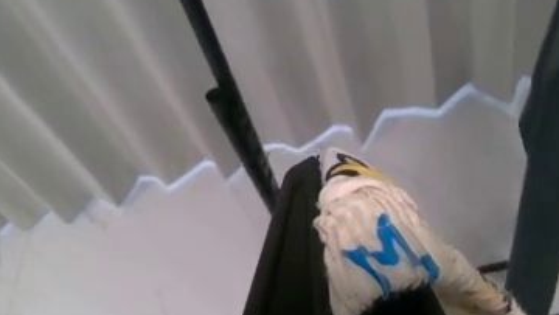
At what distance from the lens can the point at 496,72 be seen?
4.452 feet

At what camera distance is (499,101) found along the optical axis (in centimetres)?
141.4

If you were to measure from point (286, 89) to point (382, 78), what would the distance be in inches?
10.35

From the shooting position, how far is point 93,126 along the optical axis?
1.413m

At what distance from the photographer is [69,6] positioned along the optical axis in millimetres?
1146

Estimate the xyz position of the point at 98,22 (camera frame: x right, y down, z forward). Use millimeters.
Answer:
(-421, -314, 1188)

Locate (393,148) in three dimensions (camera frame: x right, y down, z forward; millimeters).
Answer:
(322, -24, 1417)

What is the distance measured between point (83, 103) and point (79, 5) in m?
0.293

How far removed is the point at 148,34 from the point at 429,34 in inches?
26.83

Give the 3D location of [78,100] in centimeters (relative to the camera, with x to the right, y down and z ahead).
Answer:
(-53.3, -15.1, 134.5)

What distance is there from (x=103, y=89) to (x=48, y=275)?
0.583 meters

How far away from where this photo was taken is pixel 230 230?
1.386 meters

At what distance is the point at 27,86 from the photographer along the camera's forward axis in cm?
125.0

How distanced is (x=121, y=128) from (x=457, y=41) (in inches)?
36.40

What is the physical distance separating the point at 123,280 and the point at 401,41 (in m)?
0.975

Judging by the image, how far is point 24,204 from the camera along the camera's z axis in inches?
60.28

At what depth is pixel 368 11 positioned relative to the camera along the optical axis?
4.008 feet

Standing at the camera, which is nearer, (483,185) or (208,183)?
(483,185)

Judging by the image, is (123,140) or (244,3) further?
(123,140)

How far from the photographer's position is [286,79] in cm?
135.8

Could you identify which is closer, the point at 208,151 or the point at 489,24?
the point at 489,24
